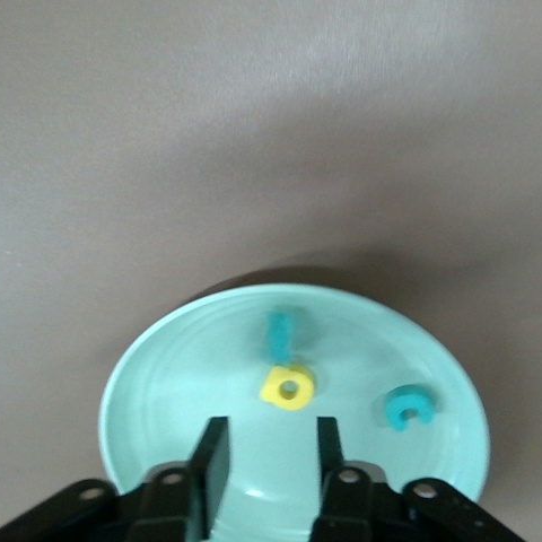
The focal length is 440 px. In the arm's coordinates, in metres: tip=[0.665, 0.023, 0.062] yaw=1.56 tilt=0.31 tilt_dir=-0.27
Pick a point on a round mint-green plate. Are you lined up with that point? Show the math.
Round mint-green plate: pixel (116, 395)
Going straight down, the gripper lands at: (288, 351)
Gap right in the picture ≈ -0.086 m
Gap up in the picture ≈ -0.018 m
Picture right, in the arm's axes = (cos(yaw), sin(yaw)) = (cos(1.56), sin(1.56)) = (0.011, 1.000)
Picture up, in the arm's axes = (-sin(yaw), cos(yaw)) = (-1.000, 0.011)
Move = gap right × picture right + gap up × picture up = -0.086 × (0.011, 1.000) + (-0.018) × (-1.000, 0.011) = (0.017, -0.086) m
Target = tip + move = (0.665, 0.023) + (0.017, -0.086) = (0.682, -0.063) m
Distance to move = √(0.017² + (-0.086)²) = 0.088 m
Lined up (within 0.02 m)? 0.088 ≥ 0.02, so no
